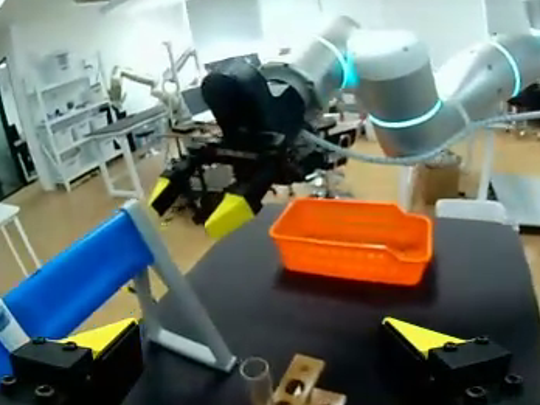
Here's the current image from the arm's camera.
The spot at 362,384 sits 38.8 centimetres from the camera.
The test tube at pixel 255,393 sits 22.0 centimetres from the camera.
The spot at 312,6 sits 465.9 centimetres from the camera.
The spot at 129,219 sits 35.2 centimetres from the camera.
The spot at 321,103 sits 37.6 centimetres from the camera.
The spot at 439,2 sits 371.1 centimetres from the camera.
